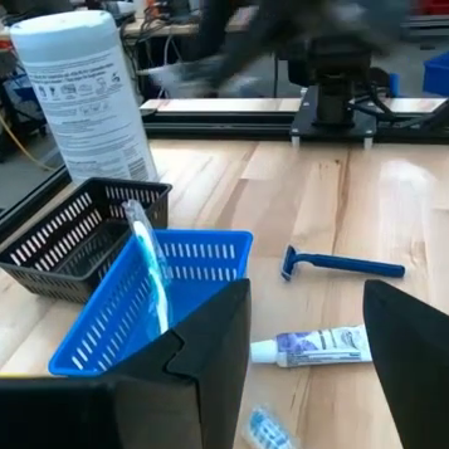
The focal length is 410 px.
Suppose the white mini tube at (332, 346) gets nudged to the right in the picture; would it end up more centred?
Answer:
No
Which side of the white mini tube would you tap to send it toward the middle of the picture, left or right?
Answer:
Right
